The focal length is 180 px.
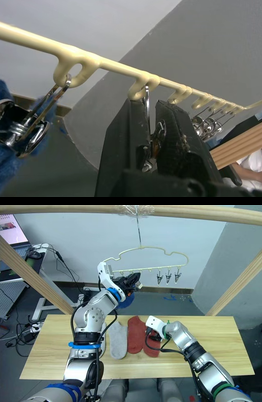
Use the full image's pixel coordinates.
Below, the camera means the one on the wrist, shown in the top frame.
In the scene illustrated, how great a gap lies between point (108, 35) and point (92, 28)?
6.8 cm

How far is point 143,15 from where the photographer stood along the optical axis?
25.82 inches

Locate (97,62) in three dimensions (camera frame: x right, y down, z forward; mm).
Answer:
(-14, -15, 75)

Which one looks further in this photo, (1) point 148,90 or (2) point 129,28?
(2) point 129,28

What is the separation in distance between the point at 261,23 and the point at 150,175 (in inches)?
25.93

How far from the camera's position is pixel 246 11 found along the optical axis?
537 millimetres

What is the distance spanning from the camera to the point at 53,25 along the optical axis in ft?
1.877

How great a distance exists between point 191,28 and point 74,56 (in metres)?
0.648

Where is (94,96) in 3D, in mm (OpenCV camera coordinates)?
(-161, -10, 803)

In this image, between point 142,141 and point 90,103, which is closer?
point 142,141

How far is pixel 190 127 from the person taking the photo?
2.93 inches

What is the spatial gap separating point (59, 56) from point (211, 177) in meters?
0.070

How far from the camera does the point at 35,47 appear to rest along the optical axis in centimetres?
6.4

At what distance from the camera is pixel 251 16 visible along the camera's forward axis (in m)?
0.533

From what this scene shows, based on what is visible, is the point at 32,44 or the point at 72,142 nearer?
the point at 32,44

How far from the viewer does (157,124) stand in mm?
86

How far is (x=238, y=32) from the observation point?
555 millimetres
